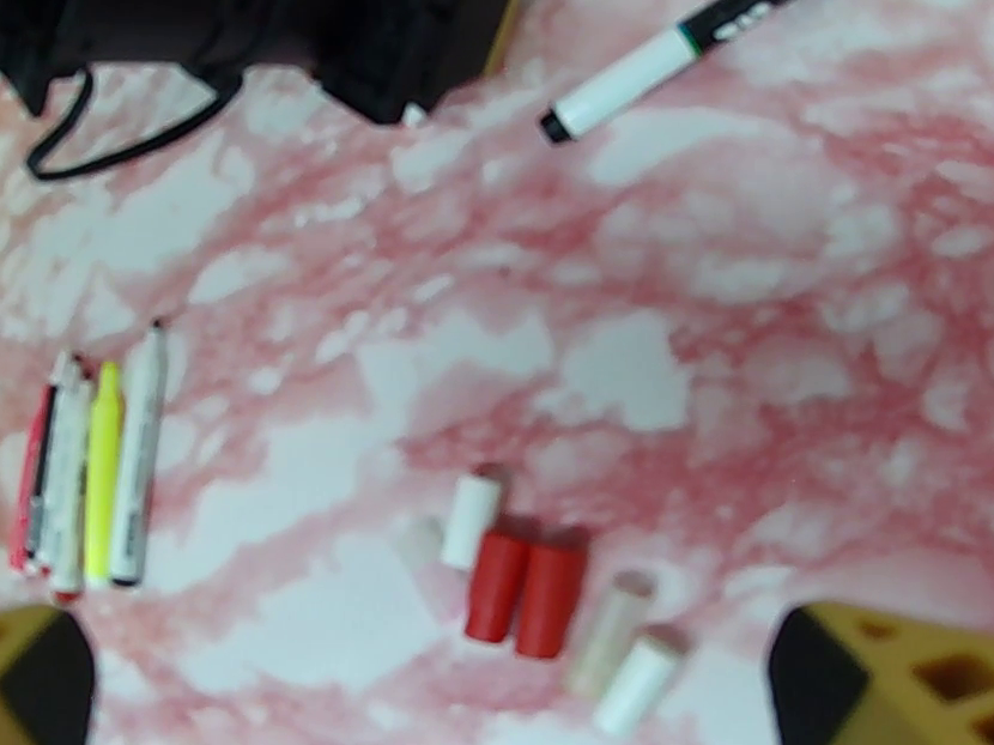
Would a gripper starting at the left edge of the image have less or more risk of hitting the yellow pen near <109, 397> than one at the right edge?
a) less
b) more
b
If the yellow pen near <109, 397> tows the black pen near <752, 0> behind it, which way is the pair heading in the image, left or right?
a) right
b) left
b
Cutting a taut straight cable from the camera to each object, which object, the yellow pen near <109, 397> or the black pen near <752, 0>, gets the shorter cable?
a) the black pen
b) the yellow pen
a
